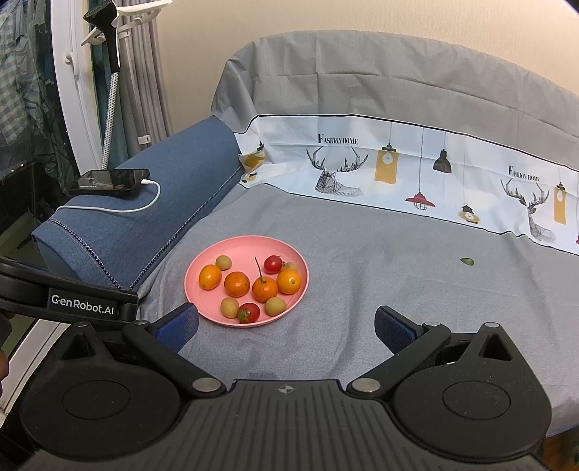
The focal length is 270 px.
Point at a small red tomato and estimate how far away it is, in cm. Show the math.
Pixel: (248, 313)
Edges: (237, 312), (260, 312)
Span in the image = 260 - 237 = 23 px
Actual span ≈ 3.1 cm
Distance = focal length · actual span / span in the image = 270 · 3.1 / 23 = 36.4 cm
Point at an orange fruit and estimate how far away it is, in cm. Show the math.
Pixel: (236, 283)
Edges: (236, 271), (236, 297)
Span in the image = 297 - 271 = 26 px
Actual span ≈ 3.9 cm
Distance = focal length · actual span / span in the image = 270 · 3.9 / 26 = 40.5 cm
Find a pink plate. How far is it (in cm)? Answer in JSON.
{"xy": [242, 249], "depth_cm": 49.5}
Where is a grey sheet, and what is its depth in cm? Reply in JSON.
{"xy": [368, 257], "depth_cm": 48.8}
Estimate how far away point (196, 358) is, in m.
0.336
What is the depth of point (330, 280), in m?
0.445
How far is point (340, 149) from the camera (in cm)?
73.0
